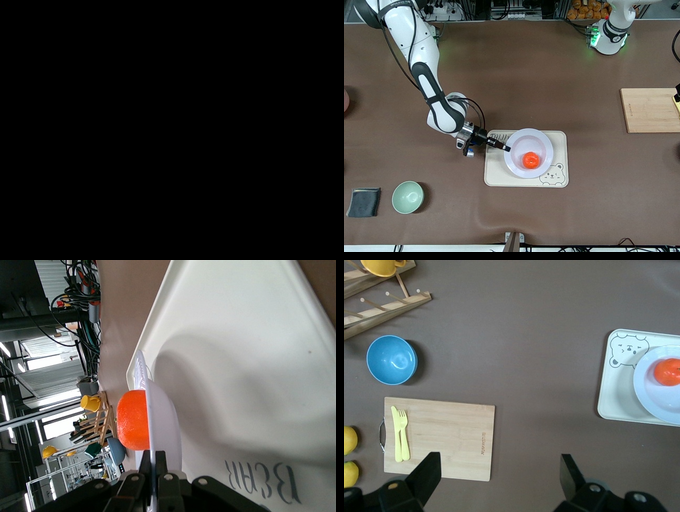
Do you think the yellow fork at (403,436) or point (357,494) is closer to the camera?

Point (357,494).

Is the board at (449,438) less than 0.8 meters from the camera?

Yes.

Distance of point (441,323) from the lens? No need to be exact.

Approximately 0.59 meters.

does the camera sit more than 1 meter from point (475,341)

No.

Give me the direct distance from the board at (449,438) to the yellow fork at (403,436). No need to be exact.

Approximately 0.14 meters.

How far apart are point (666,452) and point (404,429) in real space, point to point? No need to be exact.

Approximately 0.80 meters.

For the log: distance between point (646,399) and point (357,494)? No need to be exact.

Approximately 0.69 meters.

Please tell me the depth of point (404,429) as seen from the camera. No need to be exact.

Approximately 0.61 meters.

